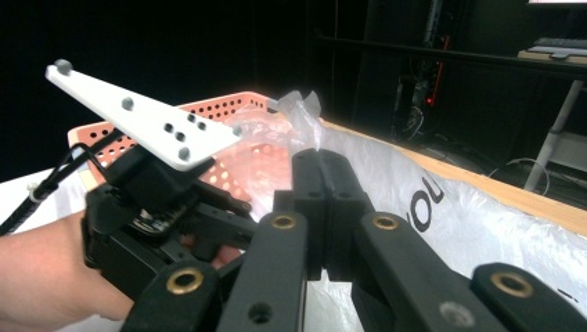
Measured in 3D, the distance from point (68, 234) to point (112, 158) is 0.330 metres.
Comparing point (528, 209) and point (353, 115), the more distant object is point (353, 115).
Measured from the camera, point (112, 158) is 0.459 metres away.
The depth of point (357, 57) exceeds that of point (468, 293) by 1.387 metres.
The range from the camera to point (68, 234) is 0.169 metres.
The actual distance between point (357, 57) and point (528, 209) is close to 1.201 metres.
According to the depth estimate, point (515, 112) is 1.407 metres from the camera.
